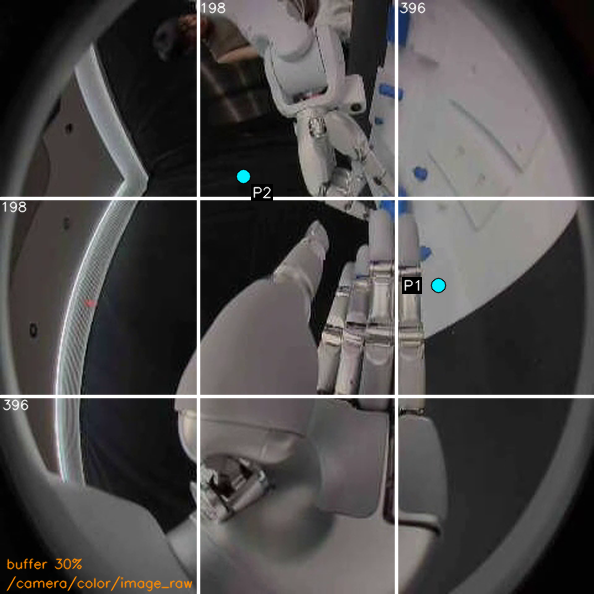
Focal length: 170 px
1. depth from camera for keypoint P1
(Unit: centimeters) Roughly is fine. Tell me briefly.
It's roughly 17cm from the lens.
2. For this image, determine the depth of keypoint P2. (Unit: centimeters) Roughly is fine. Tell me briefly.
I'd estimate 107cm.
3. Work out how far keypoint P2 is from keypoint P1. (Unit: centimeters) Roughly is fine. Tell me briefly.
It comes to 127cm.
